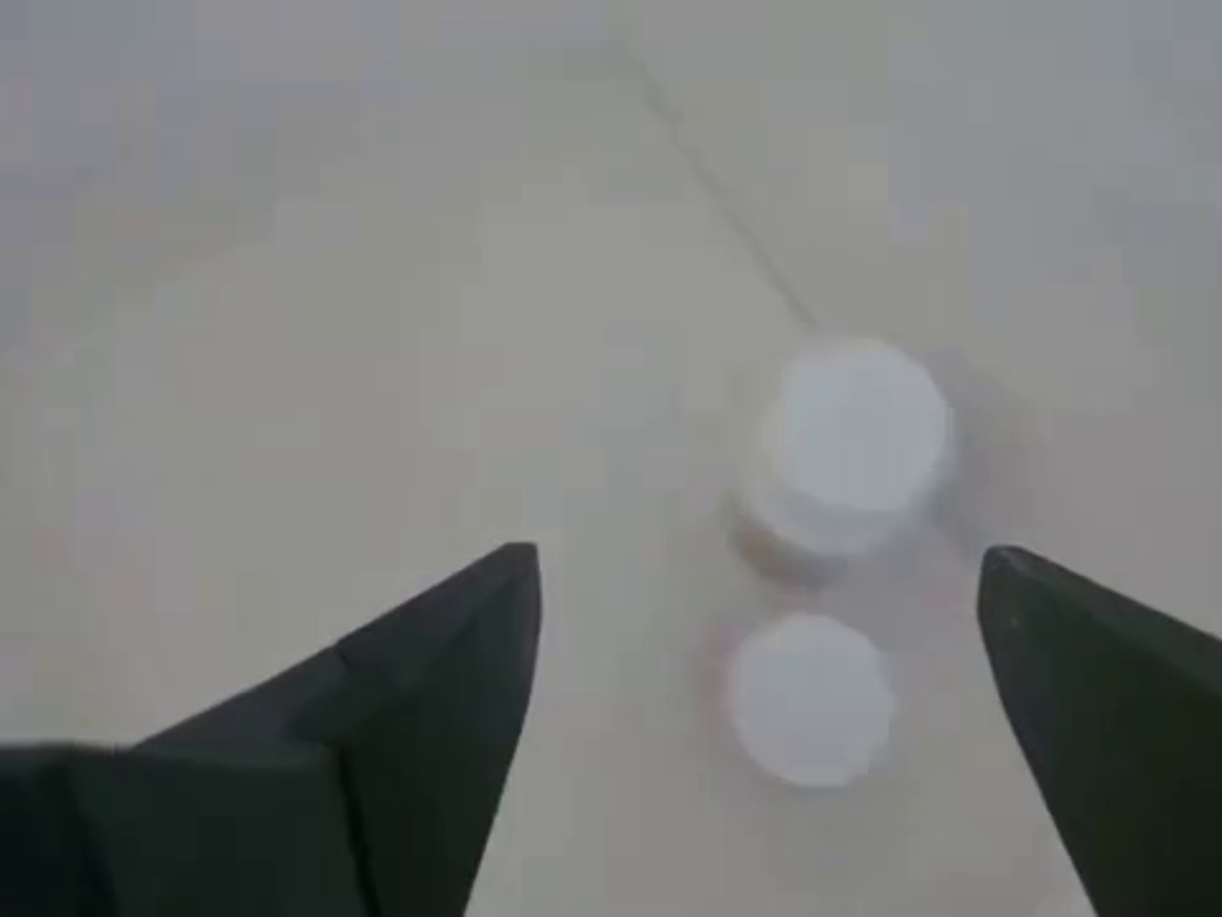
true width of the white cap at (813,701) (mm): 39
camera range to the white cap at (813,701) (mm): 192
